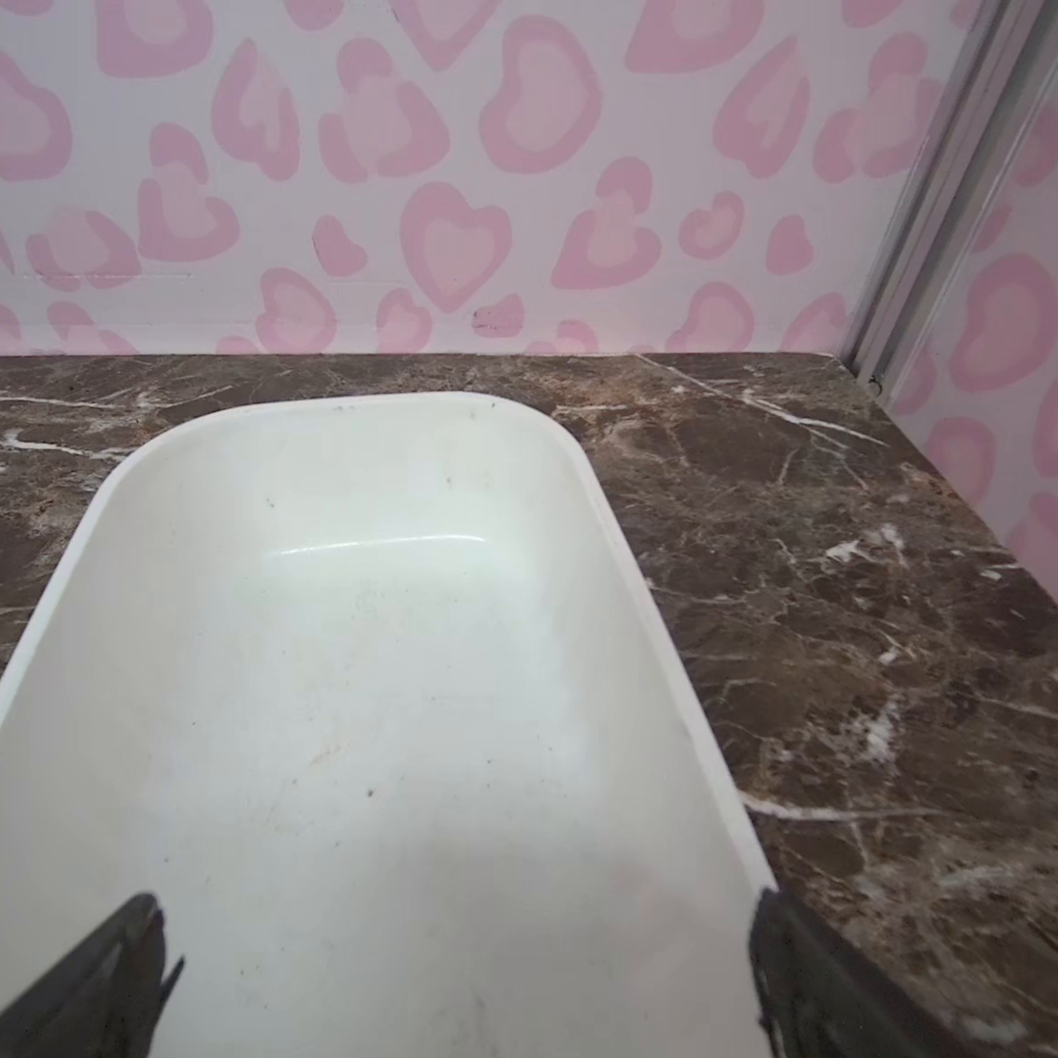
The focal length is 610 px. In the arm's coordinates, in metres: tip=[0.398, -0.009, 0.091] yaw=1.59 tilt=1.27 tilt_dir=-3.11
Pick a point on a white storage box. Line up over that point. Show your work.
White storage box: at (342, 718)
Where the gripper would land: (469, 1015)
Error right in the image ≈ -0.045 m
Error up in the image ≈ 0.082 m
Image right, in the arm's axes = (cos(yaw), sin(yaw)) = (cos(1.59), sin(1.59)) = (-0.019, 1.000)
Image up, in the arm's axes = (-sin(yaw), cos(yaw)) = (-1.000, -0.019)
Move = error right × image right + error up × image up = -0.045 × (-0.019, 1.000) + 0.082 × (-1.000, -0.019) = (-0.081, -0.047) m
New position = tip + move = (0.398, -0.009) + (-0.081, -0.047) = (0.317, -0.056) m
Length of the move = √((-0.081)² + (-0.047)²) = 0.094 m
Lined up already (within 0.02 m)? 0.094 ≥ 0.02, so no
